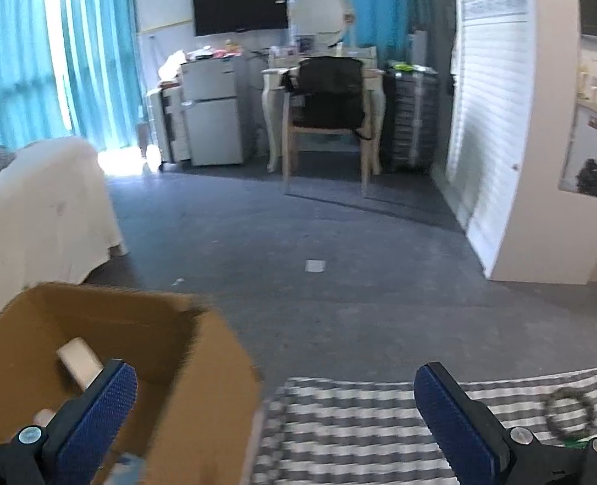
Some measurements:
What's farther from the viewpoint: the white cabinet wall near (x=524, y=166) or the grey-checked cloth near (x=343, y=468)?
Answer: white cabinet wall
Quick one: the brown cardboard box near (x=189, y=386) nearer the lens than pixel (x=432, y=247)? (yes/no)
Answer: Yes.
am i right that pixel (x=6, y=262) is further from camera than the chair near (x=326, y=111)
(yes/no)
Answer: No.
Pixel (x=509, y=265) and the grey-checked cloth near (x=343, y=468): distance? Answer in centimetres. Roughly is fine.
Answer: 127
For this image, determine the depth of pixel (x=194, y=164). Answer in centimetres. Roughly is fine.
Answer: 241
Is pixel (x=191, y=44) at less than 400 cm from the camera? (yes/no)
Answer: Yes.
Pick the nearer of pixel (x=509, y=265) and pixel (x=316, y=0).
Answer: pixel (x=509, y=265)
